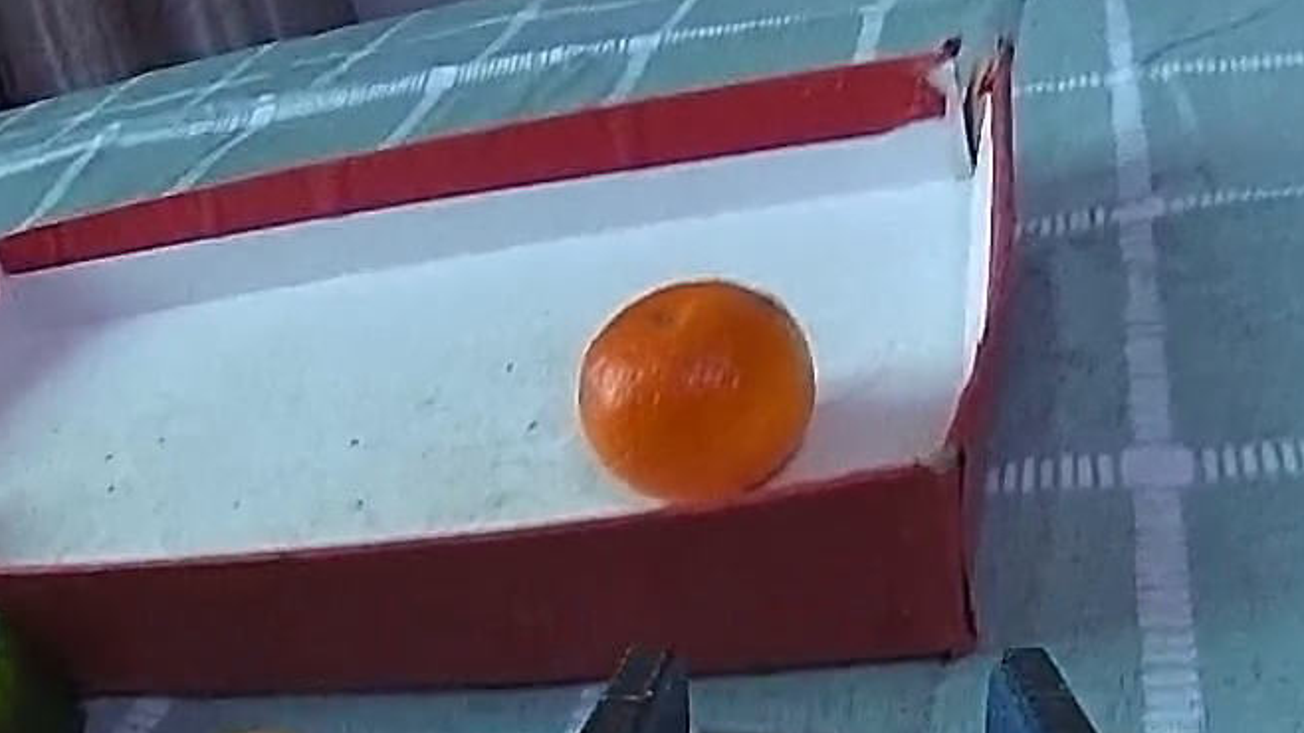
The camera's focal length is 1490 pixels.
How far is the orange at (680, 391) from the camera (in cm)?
27.4
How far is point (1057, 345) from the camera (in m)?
0.302
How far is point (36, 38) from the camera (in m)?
1.115
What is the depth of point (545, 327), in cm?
35.2
